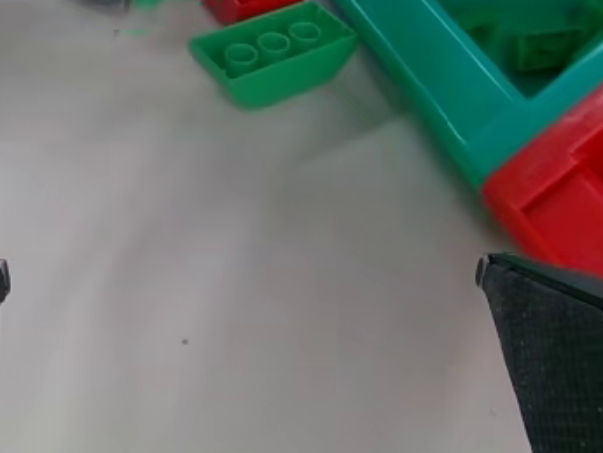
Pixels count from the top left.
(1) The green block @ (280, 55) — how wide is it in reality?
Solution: Best guess: 0.035 meters.
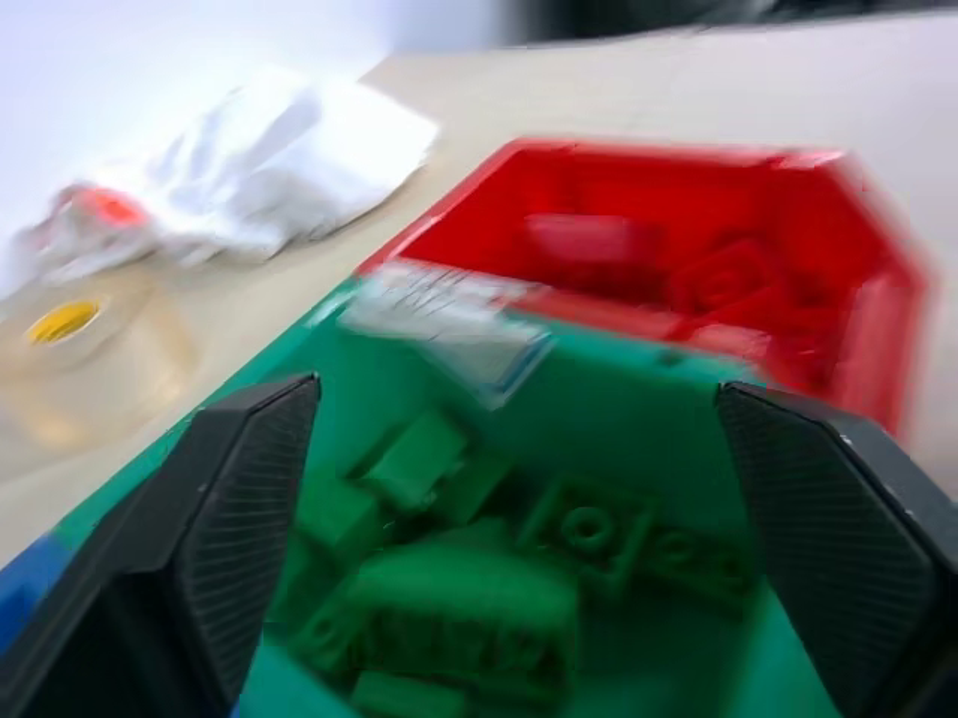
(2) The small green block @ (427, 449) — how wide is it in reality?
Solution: Best guess: 0.020 meters.
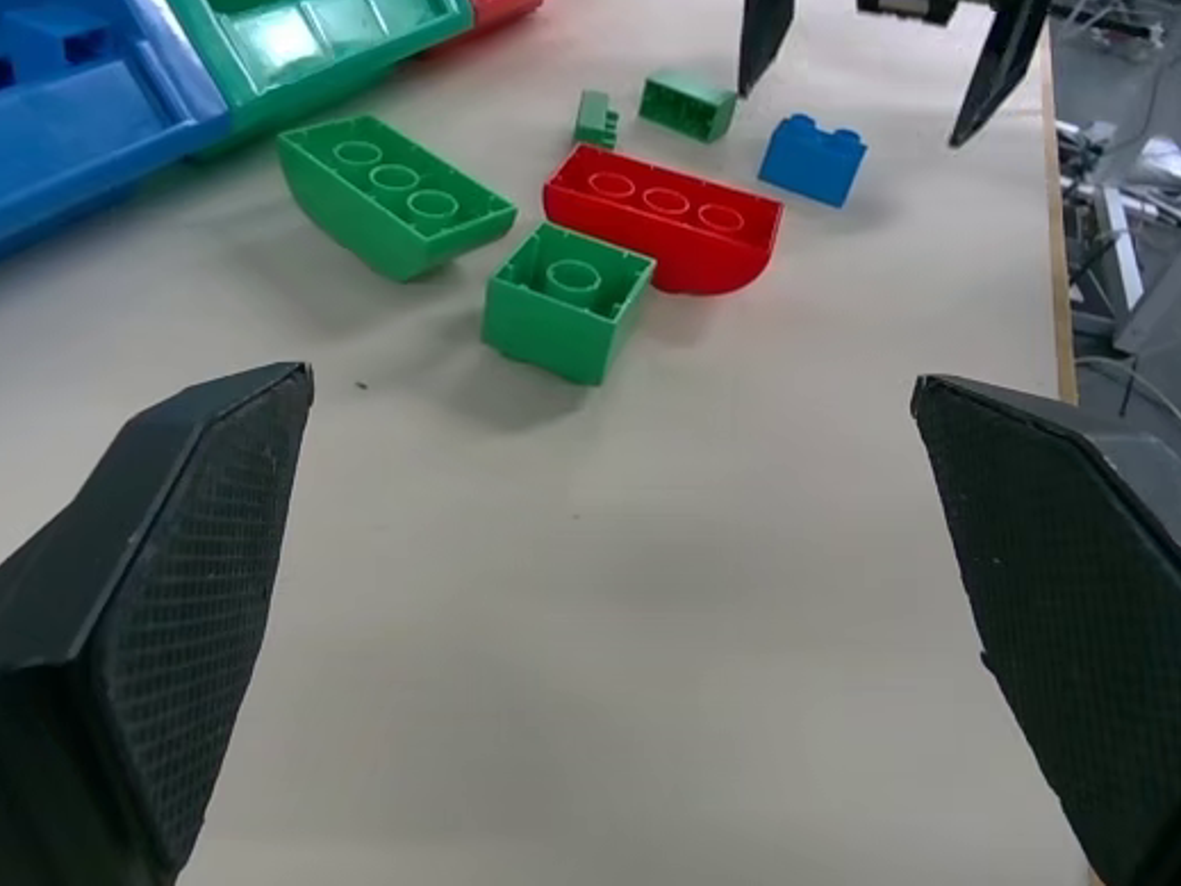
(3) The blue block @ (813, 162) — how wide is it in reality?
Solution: Best guess: 0.029 meters.
